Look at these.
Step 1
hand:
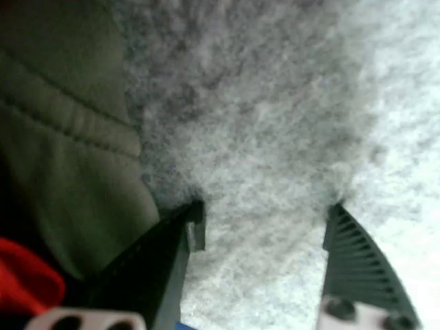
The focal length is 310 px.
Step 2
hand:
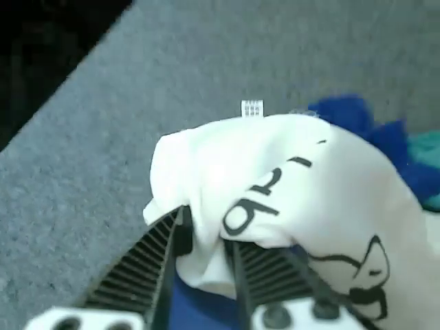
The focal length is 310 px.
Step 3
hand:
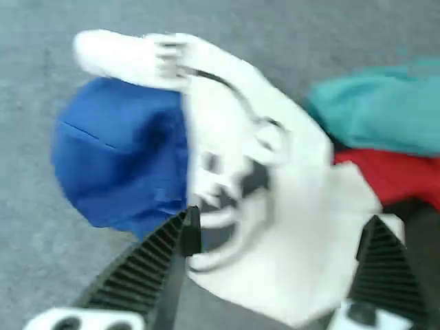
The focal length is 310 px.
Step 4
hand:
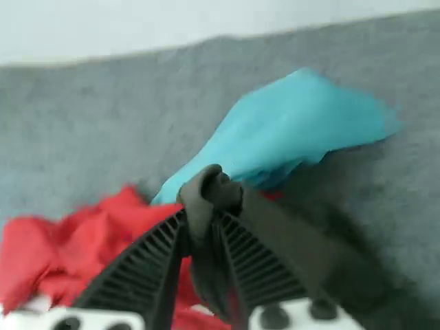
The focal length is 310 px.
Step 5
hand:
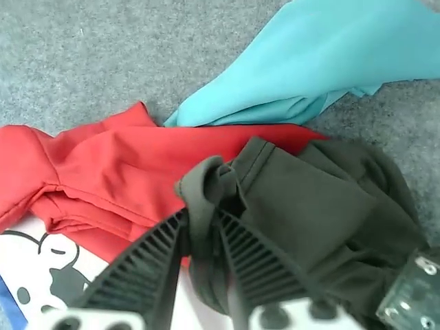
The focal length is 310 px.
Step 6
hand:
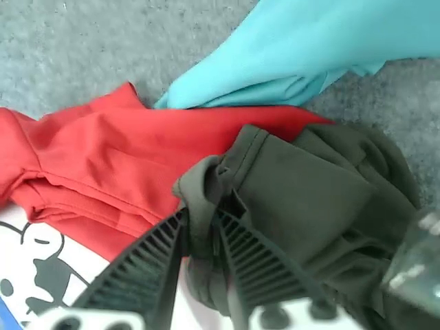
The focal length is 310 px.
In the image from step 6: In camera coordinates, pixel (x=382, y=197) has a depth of 20.4 centimeters.
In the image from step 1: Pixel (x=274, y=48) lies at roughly 9.9 centimeters from the camera.
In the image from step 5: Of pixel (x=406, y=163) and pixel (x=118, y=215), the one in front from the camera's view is pixel (x=118, y=215).
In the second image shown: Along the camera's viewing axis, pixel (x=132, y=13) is 39.8 centimeters out.
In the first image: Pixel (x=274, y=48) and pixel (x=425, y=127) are 5.9 centimeters apart.
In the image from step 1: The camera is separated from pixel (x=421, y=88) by 10.1 centimeters.
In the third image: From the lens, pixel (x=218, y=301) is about 26.4 centimeters away.
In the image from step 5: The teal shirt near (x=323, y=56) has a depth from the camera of 21.1 centimeters.
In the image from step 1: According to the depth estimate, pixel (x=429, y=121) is 10.6 centimeters from the camera.
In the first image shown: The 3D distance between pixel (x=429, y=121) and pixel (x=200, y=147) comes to 8.1 centimeters.
